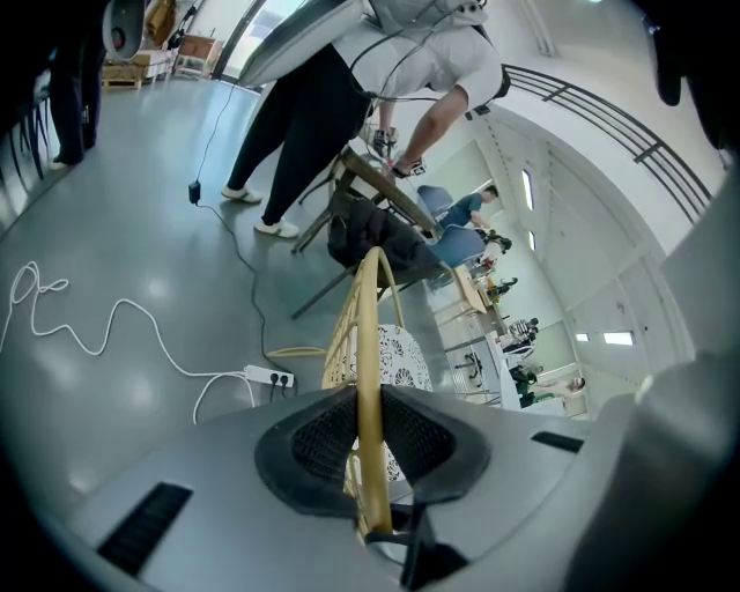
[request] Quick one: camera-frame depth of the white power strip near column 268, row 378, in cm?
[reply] Approximately 62.1 cm.
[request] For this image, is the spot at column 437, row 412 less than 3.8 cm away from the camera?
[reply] No.
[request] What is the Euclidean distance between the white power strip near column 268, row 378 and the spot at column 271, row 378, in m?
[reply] Approximately 0.009 m.
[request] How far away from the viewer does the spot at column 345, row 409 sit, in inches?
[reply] Approximately 3.4 in.
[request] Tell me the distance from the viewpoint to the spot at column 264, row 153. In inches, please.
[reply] Approximately 24.8 in.
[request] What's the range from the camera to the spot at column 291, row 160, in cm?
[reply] Approximately 54.3 cm.
